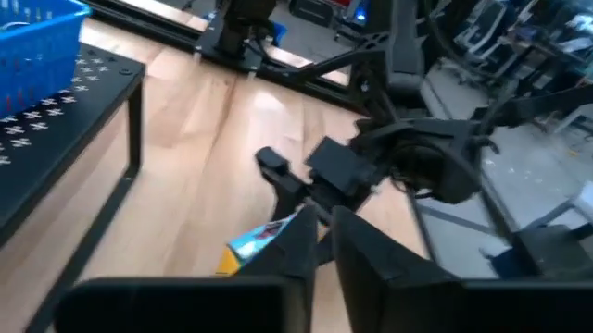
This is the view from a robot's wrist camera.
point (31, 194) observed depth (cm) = 15.5
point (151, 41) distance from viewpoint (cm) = 55.6
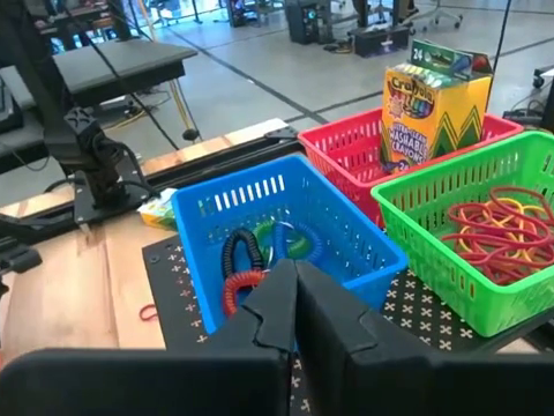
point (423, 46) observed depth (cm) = 31.5
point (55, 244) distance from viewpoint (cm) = 59.6
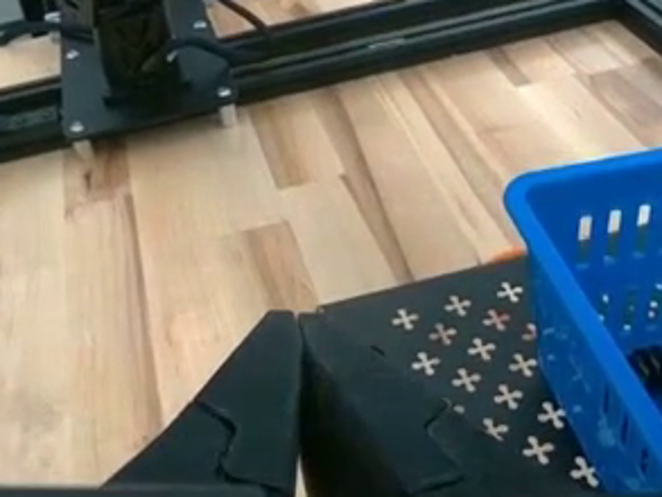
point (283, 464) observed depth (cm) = 6.4
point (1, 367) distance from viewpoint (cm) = 38.0
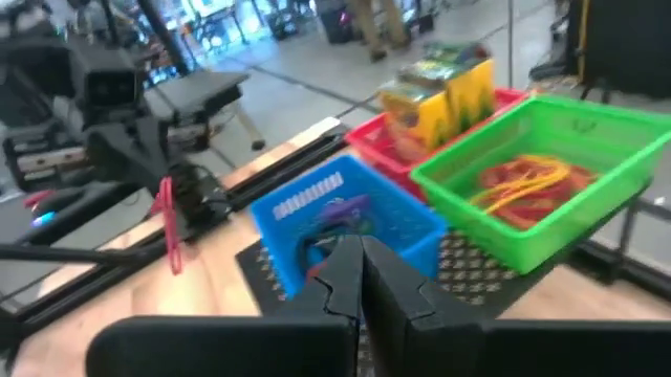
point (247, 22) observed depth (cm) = 557.5
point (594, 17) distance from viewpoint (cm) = 181.7
